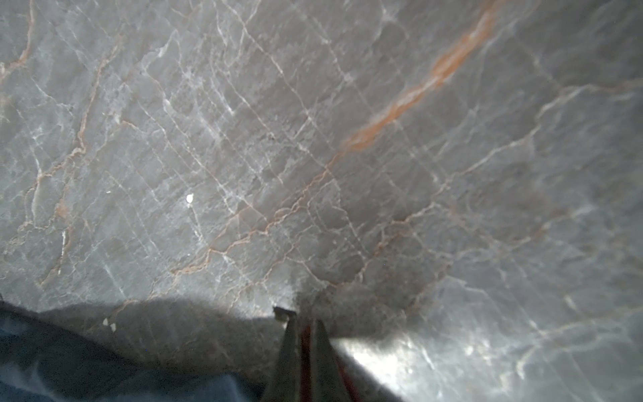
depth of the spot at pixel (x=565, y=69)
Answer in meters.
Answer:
around 0.064 m
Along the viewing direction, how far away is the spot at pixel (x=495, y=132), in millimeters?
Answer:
around 71 mm
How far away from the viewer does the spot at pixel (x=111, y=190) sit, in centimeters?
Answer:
around 12.8 cm
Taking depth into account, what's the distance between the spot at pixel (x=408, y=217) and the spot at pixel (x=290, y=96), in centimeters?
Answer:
around 6.3 cm
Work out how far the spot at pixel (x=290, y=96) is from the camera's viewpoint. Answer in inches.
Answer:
around 3.5 in
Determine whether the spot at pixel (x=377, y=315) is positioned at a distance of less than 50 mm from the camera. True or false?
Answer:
false
